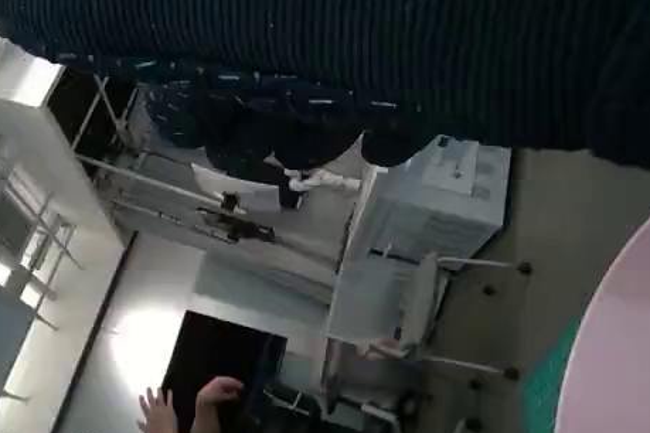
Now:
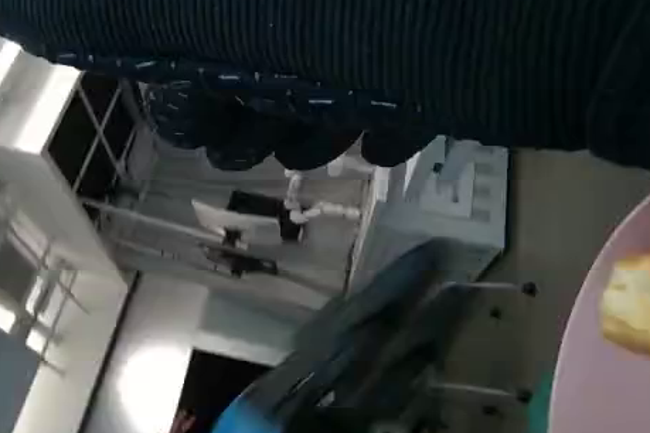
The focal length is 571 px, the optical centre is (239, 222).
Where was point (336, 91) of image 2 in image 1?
on the gripper
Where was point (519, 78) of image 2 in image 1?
on the gripper
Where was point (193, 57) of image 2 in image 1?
on the gripper
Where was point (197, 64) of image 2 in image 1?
on the gripper
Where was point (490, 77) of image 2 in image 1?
on the gripper
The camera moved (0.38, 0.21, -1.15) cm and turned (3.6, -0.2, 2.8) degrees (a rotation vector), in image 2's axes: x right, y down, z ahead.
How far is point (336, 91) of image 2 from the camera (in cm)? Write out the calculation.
In image 1: it moves with the camera, so can't triangulate
Estimated depth ≈ 8.4 cm
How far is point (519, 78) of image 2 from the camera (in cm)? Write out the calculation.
In image 1: it moves with the camera, so can't triangulate
Estimated depth ≈ 7.2 cm
